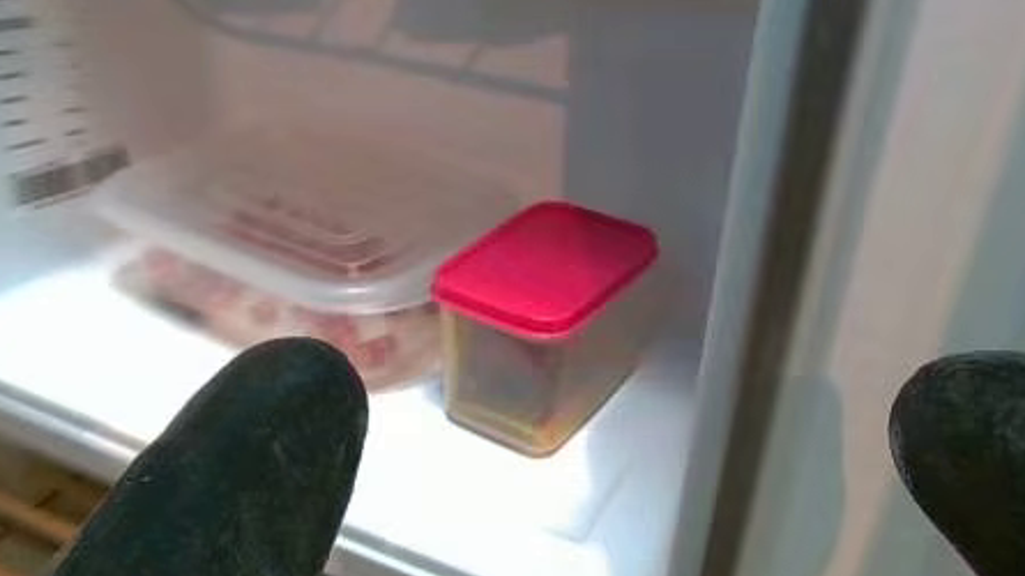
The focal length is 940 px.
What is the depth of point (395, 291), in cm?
35.7
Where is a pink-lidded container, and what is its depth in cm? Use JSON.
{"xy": [547, 298], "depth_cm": 33.8}
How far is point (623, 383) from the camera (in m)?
0.396
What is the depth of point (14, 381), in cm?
39.9
